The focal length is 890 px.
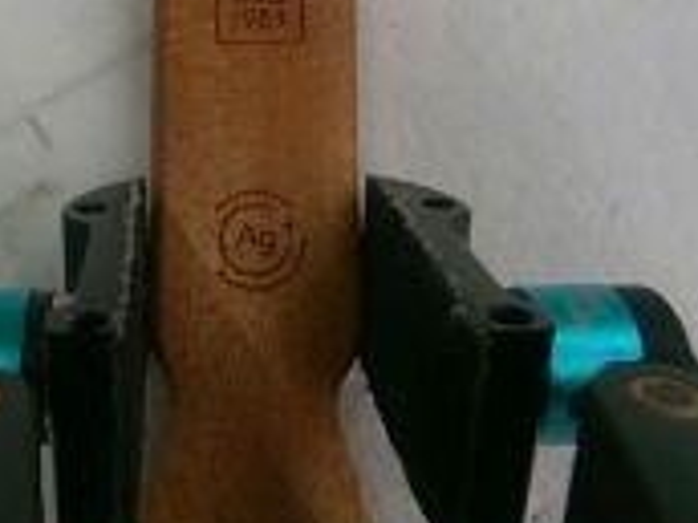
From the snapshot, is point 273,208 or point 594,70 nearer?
point 273,208

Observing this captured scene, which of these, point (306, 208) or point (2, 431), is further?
point (306, 208)

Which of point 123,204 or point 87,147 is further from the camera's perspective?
point 87,147

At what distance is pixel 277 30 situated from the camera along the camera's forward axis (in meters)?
0.090

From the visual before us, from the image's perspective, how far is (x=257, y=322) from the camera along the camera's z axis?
0.087m

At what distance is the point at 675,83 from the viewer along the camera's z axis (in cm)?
12.5

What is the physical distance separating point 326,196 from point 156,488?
33 mm

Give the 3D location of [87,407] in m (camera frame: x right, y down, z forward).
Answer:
(-0.020, 0.011, 0.066)

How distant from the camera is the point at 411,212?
8.4 centimetres

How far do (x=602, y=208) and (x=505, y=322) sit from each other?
0.178 ft

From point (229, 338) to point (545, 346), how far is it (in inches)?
1.21

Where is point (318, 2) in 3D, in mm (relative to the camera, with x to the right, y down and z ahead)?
(-3, -27, 91)

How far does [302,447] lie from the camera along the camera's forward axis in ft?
0.283

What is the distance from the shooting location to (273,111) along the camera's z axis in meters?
0.089

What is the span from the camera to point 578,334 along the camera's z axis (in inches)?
3.11

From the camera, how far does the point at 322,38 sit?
91 millimetres

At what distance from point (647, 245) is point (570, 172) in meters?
0.013
